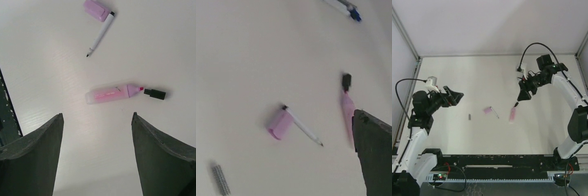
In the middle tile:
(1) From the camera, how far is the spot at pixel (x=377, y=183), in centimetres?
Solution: 11.8 centimetres
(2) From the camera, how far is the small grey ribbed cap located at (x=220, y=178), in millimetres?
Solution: 313 millimetres
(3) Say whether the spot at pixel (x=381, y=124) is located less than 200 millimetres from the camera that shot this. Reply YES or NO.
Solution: YES
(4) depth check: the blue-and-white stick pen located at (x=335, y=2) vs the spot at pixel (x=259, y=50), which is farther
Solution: the blue-and-white stick pen located at (x=335, y=2)
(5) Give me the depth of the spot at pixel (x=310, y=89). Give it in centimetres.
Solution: 44.5 centimetres
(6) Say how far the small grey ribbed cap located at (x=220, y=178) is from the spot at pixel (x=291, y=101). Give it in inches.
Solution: 6.2 inches
